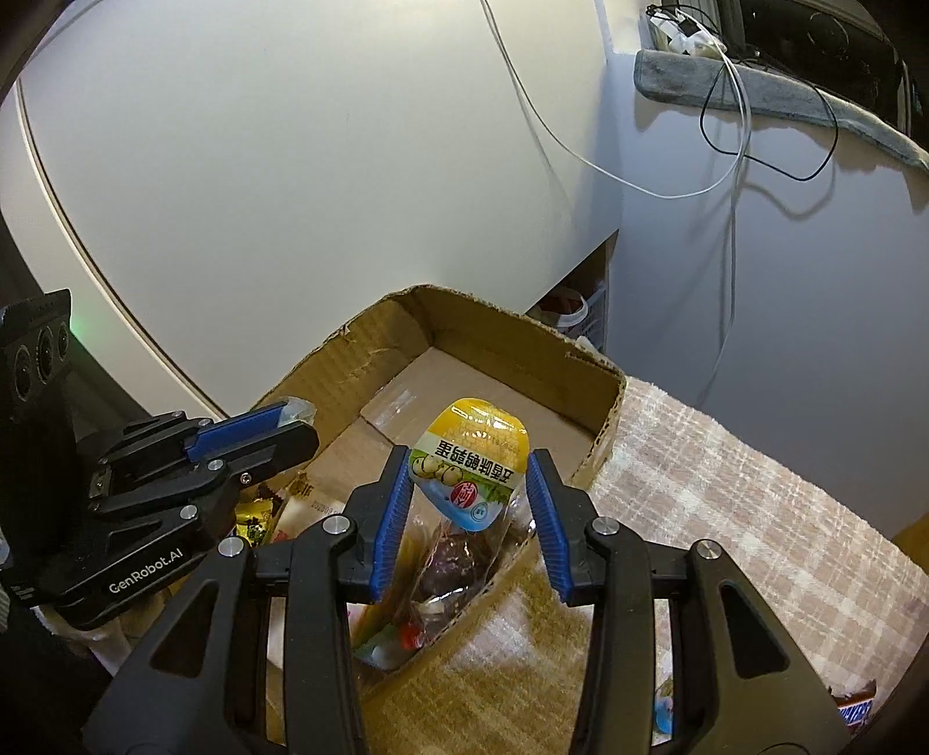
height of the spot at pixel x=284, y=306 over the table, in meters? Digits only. 0.072
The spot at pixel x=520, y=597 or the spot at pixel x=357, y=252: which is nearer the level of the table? spot at pixel x=520, y=597
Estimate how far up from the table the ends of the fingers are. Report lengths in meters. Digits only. 0.074
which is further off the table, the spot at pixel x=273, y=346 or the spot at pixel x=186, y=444 spot at pixel x=186, y=444
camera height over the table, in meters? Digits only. 0.192
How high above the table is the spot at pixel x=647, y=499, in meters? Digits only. 0.000
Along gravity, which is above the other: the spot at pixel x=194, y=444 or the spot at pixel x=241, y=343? spot at pixel x=194, y=444
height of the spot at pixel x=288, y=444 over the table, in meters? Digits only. 0.088
